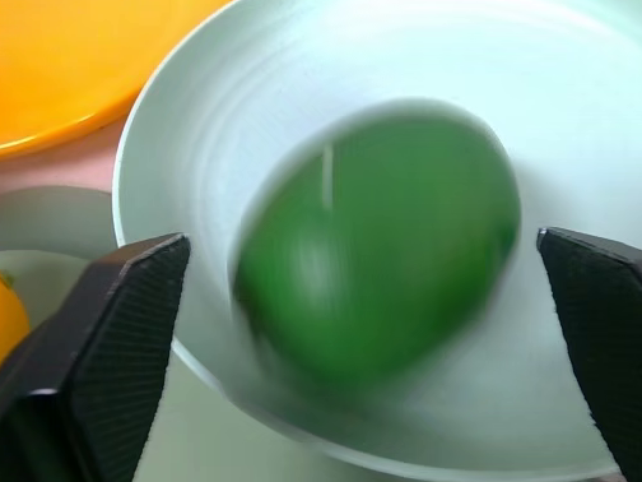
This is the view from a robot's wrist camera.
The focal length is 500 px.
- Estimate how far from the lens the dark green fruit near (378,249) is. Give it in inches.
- 3.9 inches
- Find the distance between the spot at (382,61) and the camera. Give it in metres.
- 0.192 metres
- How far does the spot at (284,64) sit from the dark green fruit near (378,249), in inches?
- 4.5 inches
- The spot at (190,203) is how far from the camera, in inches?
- 6.2 inches
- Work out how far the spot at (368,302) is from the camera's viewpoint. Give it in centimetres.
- 9.8 centimetres
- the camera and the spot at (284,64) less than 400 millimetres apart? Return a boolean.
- true
